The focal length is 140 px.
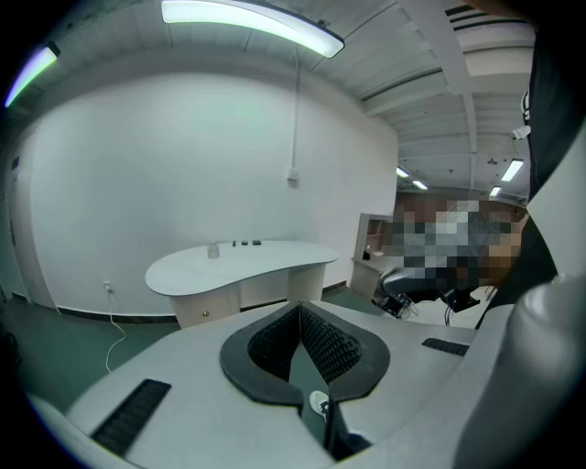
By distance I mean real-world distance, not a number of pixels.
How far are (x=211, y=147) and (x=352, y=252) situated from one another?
1.932m

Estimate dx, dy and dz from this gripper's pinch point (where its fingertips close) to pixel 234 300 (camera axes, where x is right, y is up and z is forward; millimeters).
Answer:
(-355, -333, 611)

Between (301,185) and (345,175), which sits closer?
(301,185)

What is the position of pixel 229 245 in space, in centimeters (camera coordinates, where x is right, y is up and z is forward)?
(-50.0, -8.1, 99.8)

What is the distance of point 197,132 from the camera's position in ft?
2.494

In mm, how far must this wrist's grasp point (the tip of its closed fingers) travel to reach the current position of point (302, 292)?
1005

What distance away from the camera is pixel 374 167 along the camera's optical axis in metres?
1.672

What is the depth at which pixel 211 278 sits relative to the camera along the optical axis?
552mm

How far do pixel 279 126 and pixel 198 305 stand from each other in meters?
1.397

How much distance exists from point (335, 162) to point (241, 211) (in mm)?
1093

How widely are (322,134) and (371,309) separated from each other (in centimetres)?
208.9

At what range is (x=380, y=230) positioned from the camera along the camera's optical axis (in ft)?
6.027

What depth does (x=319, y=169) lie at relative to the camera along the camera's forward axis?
1294 mm

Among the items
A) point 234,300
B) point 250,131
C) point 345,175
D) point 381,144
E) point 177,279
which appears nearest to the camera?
point 177,279

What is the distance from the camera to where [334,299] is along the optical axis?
1670 millimetres

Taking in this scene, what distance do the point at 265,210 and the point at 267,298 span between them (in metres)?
0.884

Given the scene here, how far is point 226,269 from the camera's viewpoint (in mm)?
647

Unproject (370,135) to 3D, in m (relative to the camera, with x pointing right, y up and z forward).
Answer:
(1.043, 1.374, 1.528)

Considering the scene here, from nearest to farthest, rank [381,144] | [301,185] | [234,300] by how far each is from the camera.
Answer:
[234,300] → [301,185] → [381,144]

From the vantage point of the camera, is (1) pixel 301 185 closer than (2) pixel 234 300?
No

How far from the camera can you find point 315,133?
1181 millimetres

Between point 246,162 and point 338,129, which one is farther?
point 338,129

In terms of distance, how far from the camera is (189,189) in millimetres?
843

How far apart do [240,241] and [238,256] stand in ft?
1.057

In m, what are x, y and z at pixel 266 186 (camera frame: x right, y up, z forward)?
(-0.233, 0.403, 1.109)

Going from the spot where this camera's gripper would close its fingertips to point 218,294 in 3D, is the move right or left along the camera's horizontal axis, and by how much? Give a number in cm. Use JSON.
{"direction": "left", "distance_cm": 37.7}

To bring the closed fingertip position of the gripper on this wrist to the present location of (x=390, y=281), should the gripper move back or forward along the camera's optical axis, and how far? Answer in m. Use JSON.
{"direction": "forward", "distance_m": 0.060}
